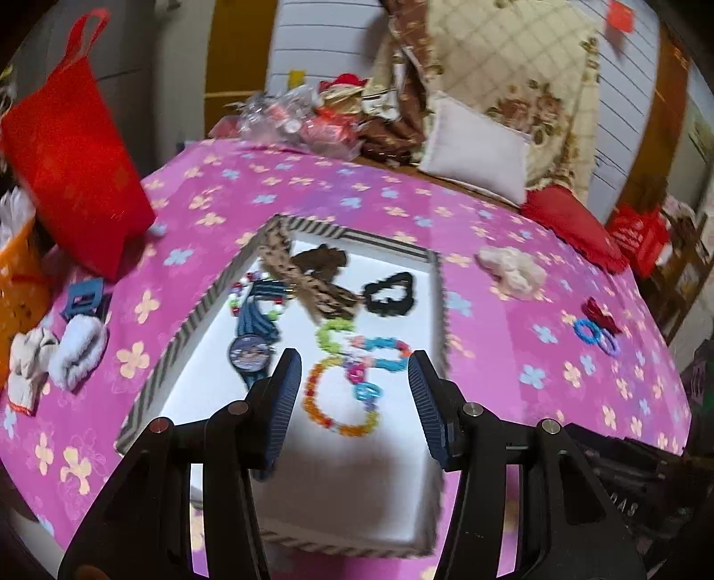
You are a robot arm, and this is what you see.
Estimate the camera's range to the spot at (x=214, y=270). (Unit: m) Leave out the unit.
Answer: 0.306
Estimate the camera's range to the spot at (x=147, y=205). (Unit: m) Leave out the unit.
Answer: 0.271
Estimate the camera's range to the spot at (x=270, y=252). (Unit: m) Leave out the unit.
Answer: 0.294
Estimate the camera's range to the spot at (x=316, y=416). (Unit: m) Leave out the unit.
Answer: 0.203
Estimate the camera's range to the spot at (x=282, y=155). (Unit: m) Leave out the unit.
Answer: 0.642
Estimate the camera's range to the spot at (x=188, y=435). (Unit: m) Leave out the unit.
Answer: 0.071
